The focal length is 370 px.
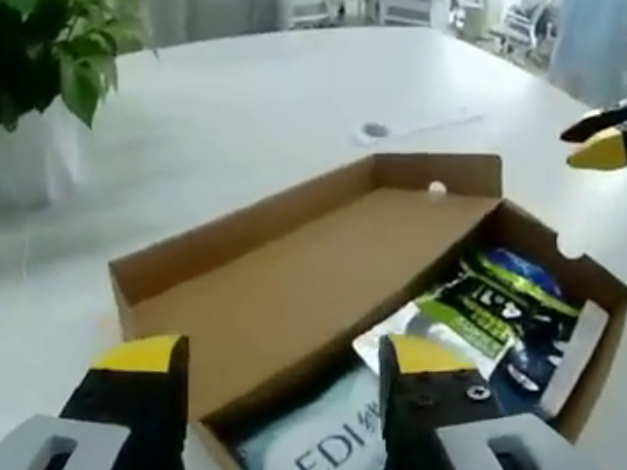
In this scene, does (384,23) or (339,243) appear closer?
(339,243)

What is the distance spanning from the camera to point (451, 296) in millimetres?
258

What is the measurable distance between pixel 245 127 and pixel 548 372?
484 mm

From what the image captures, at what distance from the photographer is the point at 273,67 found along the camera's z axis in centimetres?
72.1

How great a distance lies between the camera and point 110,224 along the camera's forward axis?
0.362 m

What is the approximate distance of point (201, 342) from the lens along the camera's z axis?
0.217 meters

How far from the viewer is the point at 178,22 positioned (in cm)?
88.2

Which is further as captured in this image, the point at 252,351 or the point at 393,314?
the point at 393,314

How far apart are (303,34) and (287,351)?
969 mm

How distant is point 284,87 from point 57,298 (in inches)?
20.76

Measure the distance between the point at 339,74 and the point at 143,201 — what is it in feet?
1.627

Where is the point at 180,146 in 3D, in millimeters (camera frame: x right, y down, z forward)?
(-181, -118, 478)

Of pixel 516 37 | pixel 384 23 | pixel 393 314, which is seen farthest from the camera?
pixel 516 37

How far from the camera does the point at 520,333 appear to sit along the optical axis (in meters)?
0.231

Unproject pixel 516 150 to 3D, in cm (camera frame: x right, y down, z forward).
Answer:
(34.0, -12.6, 54.3)

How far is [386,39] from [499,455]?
109.3cm

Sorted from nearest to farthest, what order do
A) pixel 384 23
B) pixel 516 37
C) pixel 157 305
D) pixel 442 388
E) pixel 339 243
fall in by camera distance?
pixel 442 388 → pixel 157 305 → pixel 339 243 → pixel 384 23 → pixel 516 37

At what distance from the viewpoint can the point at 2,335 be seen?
24.4 centimetres

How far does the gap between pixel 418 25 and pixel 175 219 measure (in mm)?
3084

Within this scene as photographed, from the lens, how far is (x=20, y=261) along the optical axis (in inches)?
12.06

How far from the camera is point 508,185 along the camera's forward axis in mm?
469

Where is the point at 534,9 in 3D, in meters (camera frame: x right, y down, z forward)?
(2.620, -2.397, 3.129)
